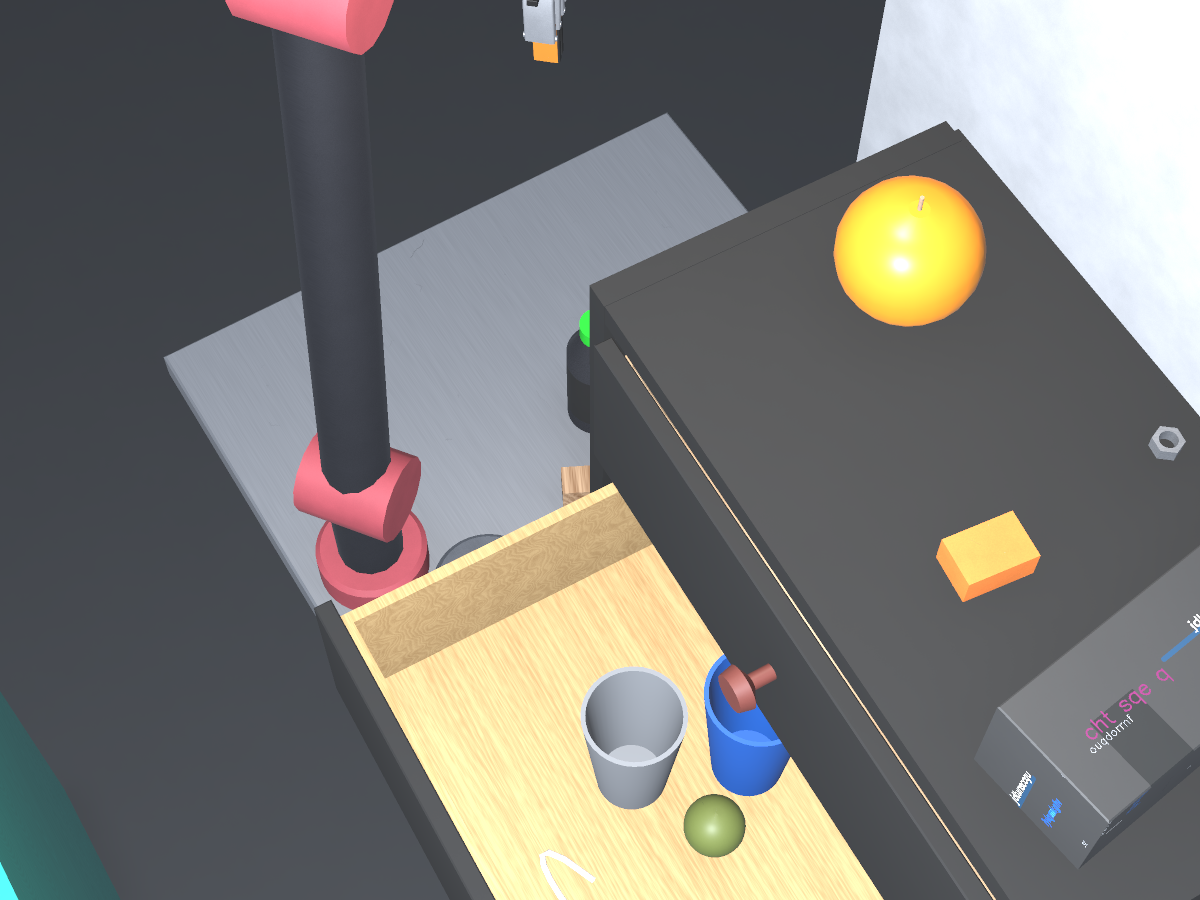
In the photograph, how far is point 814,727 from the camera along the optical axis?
1077mm

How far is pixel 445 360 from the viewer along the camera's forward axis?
65.18 inches

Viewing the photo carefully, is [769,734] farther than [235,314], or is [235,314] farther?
[235,314]

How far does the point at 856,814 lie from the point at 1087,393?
0.268 meters

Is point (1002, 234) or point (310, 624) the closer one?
point (1002, 234)

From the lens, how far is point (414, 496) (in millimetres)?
1465

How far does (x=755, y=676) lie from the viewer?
1097mm

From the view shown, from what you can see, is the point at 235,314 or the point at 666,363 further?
the point at 235,314

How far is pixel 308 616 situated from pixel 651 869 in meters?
1.098

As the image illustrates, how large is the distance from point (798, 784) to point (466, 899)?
0.254 metres

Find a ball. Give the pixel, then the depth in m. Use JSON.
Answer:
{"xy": [714, 825], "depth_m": 1.236}

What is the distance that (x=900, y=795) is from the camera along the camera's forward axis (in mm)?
1001

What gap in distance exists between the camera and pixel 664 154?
5.798 ft

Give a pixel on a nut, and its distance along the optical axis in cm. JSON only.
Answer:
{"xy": [1170, 436], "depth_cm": 108.1}

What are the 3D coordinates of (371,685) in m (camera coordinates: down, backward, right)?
(0.143, -1.190, -0.138)

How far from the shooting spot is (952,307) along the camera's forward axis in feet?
3.560

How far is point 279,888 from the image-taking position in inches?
83.77

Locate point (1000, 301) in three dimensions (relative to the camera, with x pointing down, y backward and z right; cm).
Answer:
(-8.6, -113.1, 23.1)

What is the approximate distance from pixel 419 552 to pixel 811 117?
52.49 inches
